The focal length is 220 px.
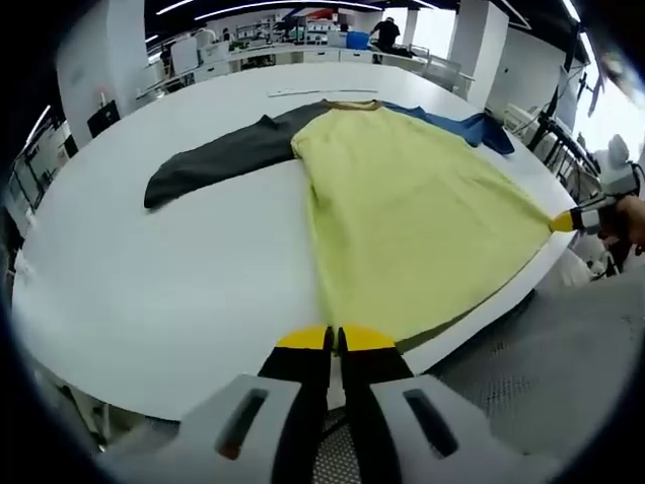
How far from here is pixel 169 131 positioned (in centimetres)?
35.1

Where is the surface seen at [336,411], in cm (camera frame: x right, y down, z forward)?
(0.8, 11.4, 11.0)

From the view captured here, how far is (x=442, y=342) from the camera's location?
132 mm

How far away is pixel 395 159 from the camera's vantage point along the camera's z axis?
0.831 feet

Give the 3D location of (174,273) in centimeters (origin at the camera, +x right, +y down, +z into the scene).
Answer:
(-13.9, 3.0, 16.4)

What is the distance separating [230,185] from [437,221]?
9.13 inches

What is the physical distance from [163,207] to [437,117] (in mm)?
548

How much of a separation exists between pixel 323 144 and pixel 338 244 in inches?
6.09

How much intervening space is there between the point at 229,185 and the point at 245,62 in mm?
4989

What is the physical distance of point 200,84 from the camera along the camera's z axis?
2.119 ft

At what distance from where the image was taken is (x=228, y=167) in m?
0.241

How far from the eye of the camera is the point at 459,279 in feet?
0.515

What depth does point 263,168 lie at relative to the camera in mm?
246

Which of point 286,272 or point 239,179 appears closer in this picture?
point 286,272

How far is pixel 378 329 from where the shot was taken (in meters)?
0.136

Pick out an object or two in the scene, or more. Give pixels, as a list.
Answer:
- blue box (356, 41)
- large round white table (150, 293)

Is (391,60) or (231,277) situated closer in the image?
(231,277)

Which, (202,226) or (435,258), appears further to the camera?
(202,226)
